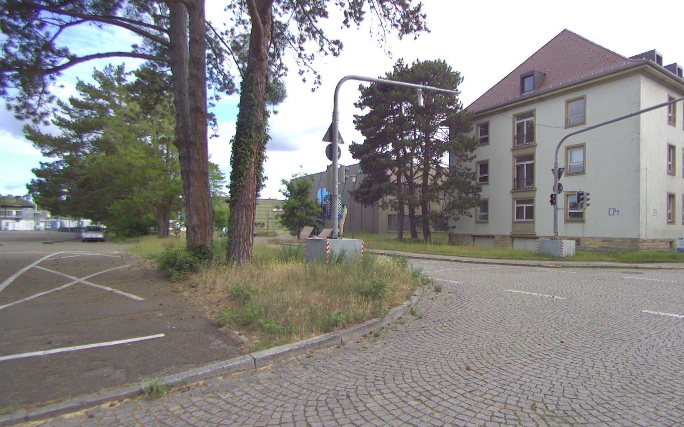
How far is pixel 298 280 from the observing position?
27.9ft

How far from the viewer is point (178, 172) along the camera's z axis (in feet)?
36.0

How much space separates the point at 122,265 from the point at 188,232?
2.64 meters

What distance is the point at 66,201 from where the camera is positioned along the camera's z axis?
38.8 metres

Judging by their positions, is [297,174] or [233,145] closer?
[233,145]

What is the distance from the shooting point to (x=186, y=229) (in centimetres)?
1080

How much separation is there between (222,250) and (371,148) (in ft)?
75.4

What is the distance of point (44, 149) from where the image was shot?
135 ft

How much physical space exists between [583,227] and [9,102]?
32370 mm

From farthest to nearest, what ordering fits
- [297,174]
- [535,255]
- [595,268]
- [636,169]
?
[297,174]
[636,169]
[535,255]
[595,268]

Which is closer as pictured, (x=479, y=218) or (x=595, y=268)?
(x=595, y=268)

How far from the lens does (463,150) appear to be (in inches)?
1485

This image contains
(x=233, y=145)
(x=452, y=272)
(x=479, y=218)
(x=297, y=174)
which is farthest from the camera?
(x=297, y=174)

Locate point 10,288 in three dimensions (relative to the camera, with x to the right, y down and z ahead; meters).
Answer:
(-6.78, 1.48, 8.08)

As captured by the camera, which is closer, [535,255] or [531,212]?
[535,255]

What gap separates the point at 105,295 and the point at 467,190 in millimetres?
30589

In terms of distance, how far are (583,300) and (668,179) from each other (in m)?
28.3

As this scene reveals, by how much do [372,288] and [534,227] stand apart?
28.1m

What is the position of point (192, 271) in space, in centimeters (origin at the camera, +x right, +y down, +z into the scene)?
(-371, 139, 970)

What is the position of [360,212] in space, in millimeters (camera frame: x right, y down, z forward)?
(2533, -45, 52729)

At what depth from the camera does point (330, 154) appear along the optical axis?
507 inches

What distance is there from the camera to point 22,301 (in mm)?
6763

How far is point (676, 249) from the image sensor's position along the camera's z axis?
21268 mm
